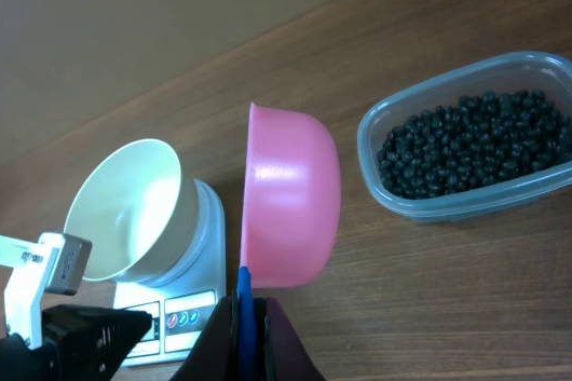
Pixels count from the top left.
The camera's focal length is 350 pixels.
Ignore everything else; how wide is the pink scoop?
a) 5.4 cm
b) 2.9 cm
b
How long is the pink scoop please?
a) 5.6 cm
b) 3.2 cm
a
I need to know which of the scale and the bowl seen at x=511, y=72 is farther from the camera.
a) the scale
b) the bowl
a
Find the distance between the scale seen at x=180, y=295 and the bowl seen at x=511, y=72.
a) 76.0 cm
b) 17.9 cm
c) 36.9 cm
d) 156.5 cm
c
